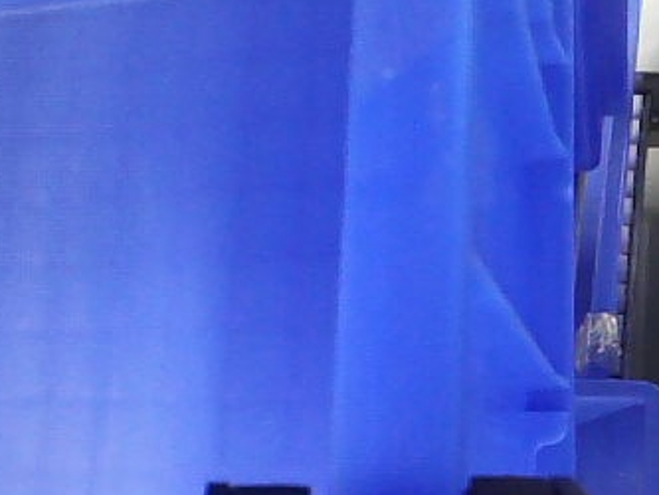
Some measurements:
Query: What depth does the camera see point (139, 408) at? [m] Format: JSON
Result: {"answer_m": 0.294}
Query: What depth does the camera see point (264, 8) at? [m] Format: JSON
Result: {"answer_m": 0.322}
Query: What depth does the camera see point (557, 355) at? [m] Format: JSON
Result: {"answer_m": 0.220}
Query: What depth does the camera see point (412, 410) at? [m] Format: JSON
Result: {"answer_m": 0.110}
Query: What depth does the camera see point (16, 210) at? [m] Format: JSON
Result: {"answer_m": 0.320}
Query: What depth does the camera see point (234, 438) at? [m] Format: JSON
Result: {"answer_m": 0.288}
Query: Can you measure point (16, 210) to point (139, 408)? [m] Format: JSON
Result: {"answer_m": 0.079}
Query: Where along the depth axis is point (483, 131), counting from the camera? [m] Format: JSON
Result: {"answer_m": 0.134}
